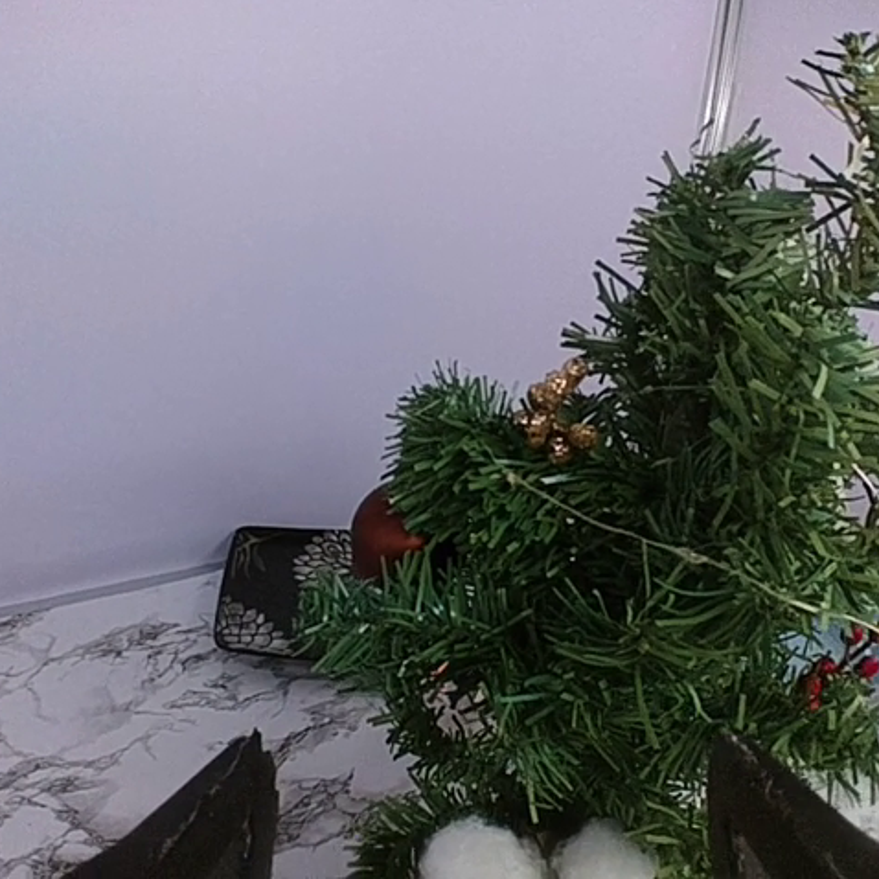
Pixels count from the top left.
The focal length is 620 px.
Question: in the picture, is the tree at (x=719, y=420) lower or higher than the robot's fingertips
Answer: higher

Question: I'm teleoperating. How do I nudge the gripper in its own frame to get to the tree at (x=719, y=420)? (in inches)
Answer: 2.2in right, 1.3in up, 2.8in forward

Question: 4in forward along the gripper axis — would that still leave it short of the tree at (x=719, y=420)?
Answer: nope

